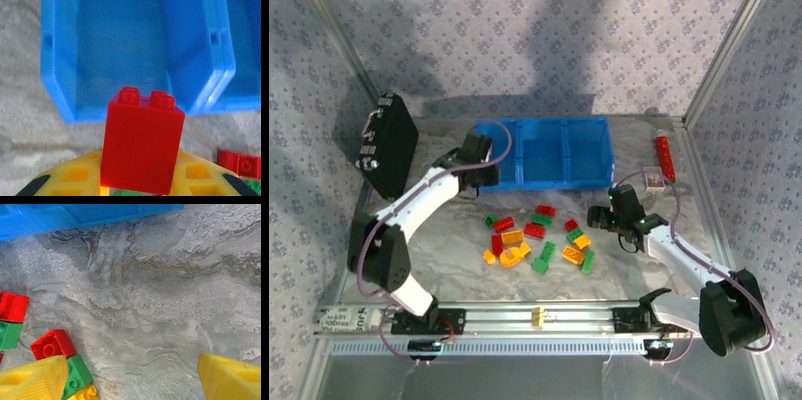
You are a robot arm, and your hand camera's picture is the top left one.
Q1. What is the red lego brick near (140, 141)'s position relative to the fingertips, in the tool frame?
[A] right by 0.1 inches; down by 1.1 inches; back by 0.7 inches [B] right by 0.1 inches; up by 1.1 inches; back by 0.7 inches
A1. B

